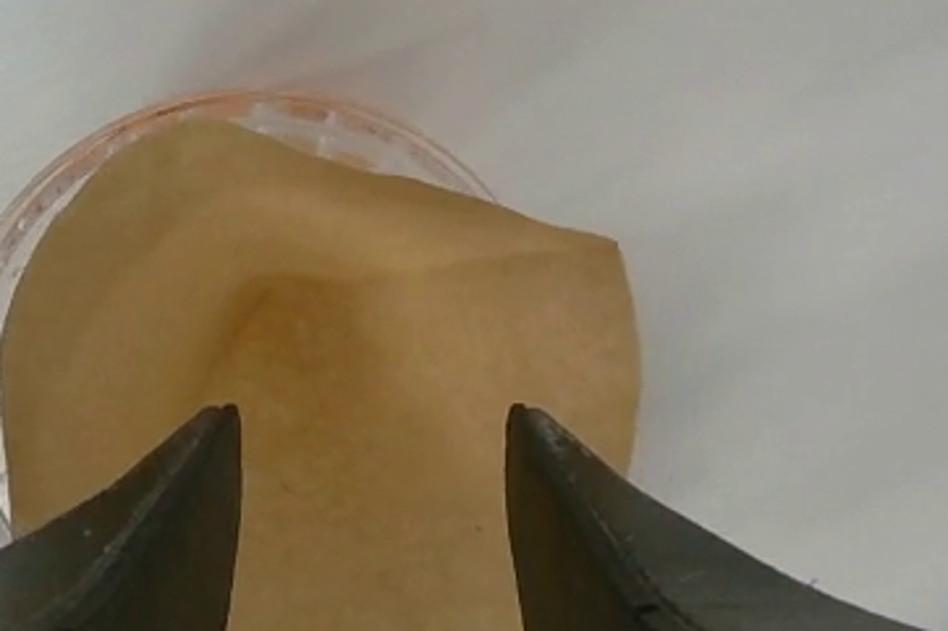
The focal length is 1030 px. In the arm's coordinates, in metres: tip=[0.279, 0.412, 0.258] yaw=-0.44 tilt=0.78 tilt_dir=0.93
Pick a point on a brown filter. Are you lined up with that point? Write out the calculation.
Brown filter: pixel (375, 315)
Going straight down, the gripper lands at: (319, 356)
Error right in the image ≈ 0.009 m
Error up in the image ≈ 0.009 m
Image right, in the arm's axes = (cos(yaw), sin(yaw)) = (cos(-0.44), sin(-0.44)) = (0.905, -0.426)
Image up, in the arm's axes = (-sin(yaw), cos(yaw)) = (0.426, 0.905)
Move = error right × image right + error up × image up = 0.009 × (0.905, -0.426) + 0.009 × (0.426, 0.905) = (0.012, 0.004) m
New position = tip + move = (0.279, 0.412) + (0.012, 0.004) = (0.291, 0.416) m
Length of the move = √(0.012² + 0.004²) = 0.013 m
Lined up (within 0.02 m)? 0.013 < 0.02, so yes
